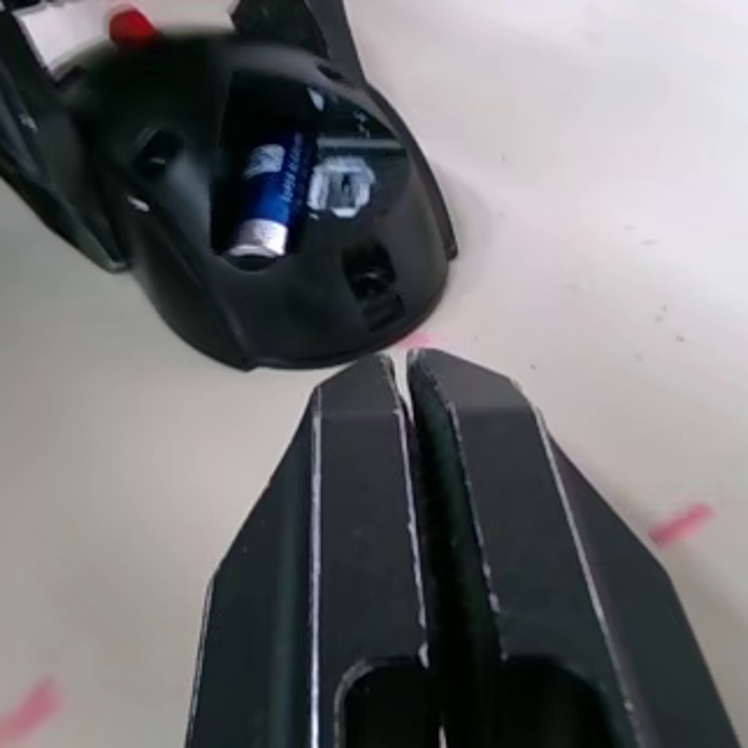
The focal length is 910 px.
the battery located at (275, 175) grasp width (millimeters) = 11
